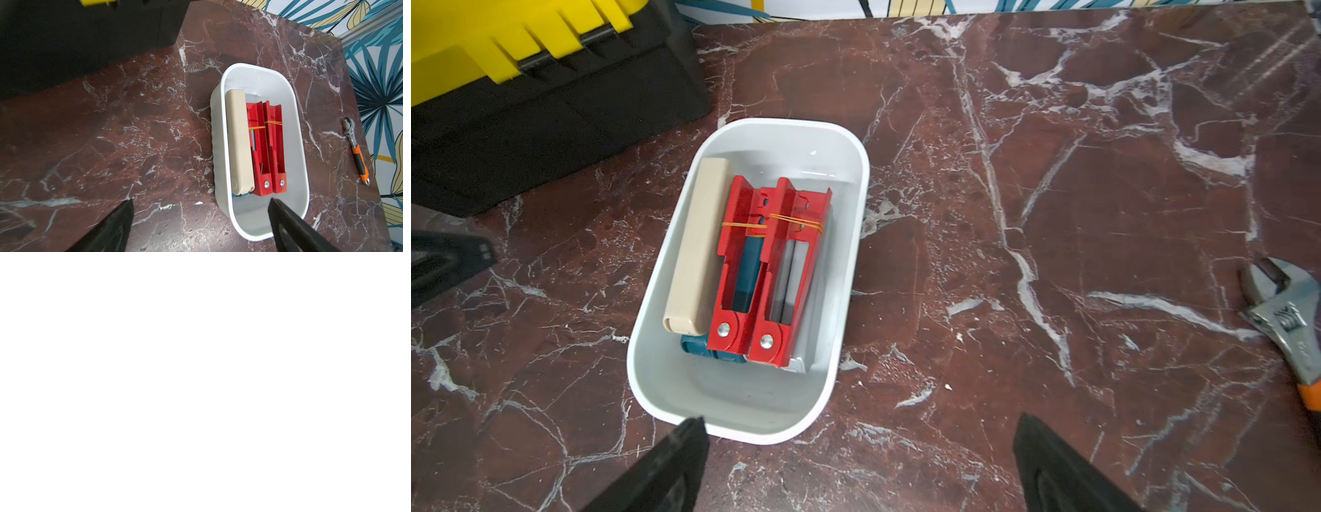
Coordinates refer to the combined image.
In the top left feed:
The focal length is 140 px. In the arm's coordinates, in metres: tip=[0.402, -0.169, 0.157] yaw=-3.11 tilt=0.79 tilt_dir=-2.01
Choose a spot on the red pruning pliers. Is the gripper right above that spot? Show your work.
Red pruning pliers: at (262, 153)
Spot straight below the gripper: (163, 179)
Gap right in the picture: about 0.150 m
Gap up in the picture: about 0.037 m
Picture right, in the arm's axes = (cos(yaw), sin(yaw)) = (cos(-3.11), sin(-3.11)) = (-1.000, -0.032)
Picture up, in the arm's axes = (-sin(yaw), cos(yaw)) = (0.032, -1.000)
Move = gap right * picture right + gap up * picture up = 0.150 * (-1.000, -0.032) + 0.037 * (0.032, -1.000) = (-0.149, -0.042) m
New position = tip + move = (0.402, -0.169) + (-0.149, -0.042) = (0.253, -0.211) m
Length of the move = sqrt((-0.149)^2 + (-0.042)^2) = 0.155 m
Lined up (within 0.02 m)? 0.155 >= 0.02, so no
